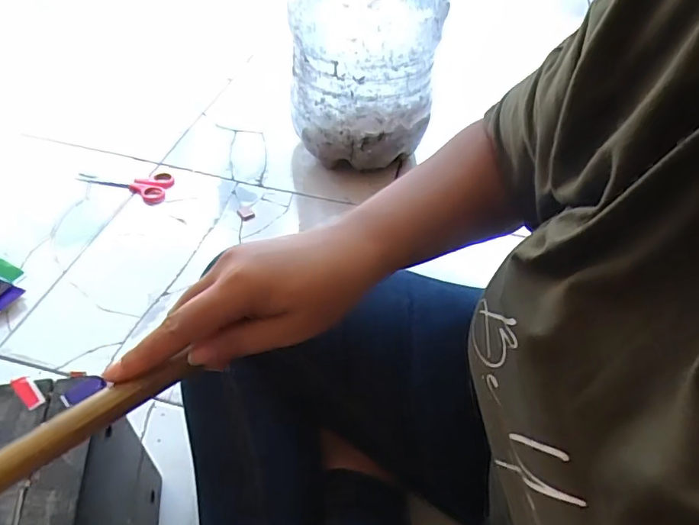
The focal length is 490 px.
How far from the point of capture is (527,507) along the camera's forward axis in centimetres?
23.3

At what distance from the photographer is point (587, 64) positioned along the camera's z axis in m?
0.221

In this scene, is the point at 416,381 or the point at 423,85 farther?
the point at 423,85

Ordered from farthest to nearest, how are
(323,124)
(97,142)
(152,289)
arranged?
1. (97,142)
2. (323,124)
3. (152,289)

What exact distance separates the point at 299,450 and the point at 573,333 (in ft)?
0.875

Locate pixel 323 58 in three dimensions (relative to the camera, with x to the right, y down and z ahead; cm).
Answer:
(-3.7, -29.9, 72.6)

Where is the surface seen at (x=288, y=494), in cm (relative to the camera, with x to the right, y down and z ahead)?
(-5.0, 18.9, 40.1)

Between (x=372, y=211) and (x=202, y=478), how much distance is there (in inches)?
9.96

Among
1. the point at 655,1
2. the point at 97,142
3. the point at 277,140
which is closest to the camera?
the point at 655,1

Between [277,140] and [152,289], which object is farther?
[277,140]

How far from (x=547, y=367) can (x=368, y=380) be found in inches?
8.10

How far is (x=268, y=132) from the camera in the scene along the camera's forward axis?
1093 mm

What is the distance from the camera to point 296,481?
405 mm

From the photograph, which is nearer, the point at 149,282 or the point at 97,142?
the point at 149,282

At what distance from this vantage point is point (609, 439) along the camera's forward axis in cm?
20.4

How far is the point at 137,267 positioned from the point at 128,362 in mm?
499

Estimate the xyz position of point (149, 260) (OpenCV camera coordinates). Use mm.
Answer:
(-285, -3, 704)

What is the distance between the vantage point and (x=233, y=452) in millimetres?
395

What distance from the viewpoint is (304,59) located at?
30.14 inches

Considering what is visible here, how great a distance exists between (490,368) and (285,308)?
112 mm

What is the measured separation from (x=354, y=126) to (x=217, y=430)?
1.803ft

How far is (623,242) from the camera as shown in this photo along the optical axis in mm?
200

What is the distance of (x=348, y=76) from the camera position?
73.2 cm
